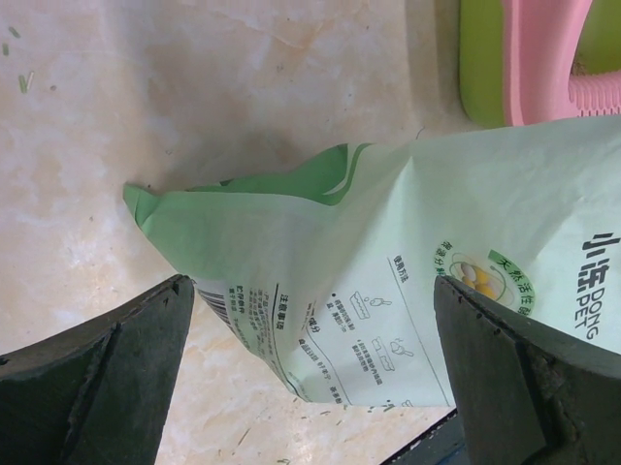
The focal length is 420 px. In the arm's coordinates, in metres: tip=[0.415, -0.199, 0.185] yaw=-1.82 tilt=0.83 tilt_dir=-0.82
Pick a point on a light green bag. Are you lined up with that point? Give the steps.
Light green bag: pixel (558, 212)
Going straight down, the gripper lands at: (223, 237)
Offset right in the picture ≈ 0.087 m
Offset up in the picture ≈ 0.025 m
Picture right, in the arm's axes = (cos(yaw), sin(yaw)) = (cos(-1.82), sin(-1.82)) = (-0.247, -0.969)
Picture up, in the arm's axes = (-sin(yaw), cos(yaw)) = (0.969, -0.247)
Move = offset right × picture right + offset up × picture up = 0.087 × (-0.247, -0.969) + 0.025 × (0.969, -0.247) = (0.003, -0.090) m
New position = tip + move = (0.415, -0.199) + (0.003, -0.090) = (0.418, -0.289) m
Distance to move = √(0.003² + (-0.090)²) = 0.090 m
Lined up (within 0.02 m)? 0.090 ≥ 0.02, so no
